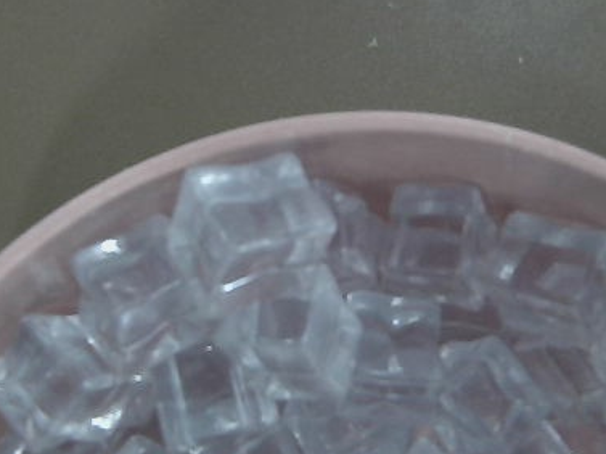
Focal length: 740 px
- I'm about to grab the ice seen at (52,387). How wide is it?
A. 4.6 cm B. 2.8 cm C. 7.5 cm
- B.
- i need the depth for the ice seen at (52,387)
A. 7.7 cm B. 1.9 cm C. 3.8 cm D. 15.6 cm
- D.
